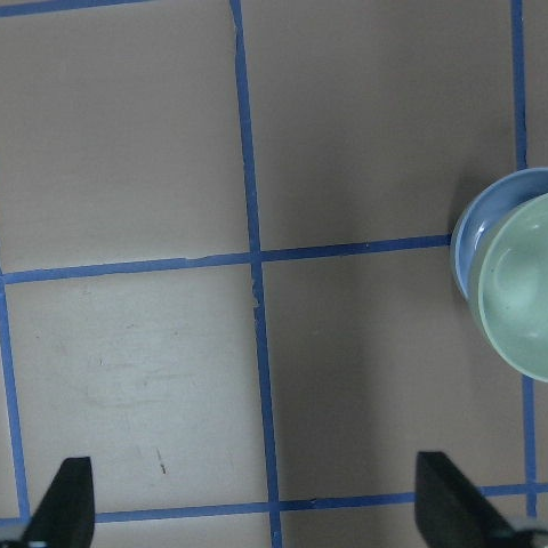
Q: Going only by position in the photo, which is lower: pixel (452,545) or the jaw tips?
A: Pixel (452,545) is lower in the photo.
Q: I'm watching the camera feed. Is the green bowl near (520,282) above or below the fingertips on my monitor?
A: The green bowl near (520,282) appears above the fingertips in the picture.
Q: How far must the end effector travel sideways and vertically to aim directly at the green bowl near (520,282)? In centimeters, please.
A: Move the gripper 25.7cm right and 1.7cm up.
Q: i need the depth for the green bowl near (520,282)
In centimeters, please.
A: Estimated at 46.4cm.
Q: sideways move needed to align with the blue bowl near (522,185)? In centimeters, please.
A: Looks like 24.0cm right.
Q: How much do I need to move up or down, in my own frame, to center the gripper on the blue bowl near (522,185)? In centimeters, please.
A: 10.0cm up in the wrist view.
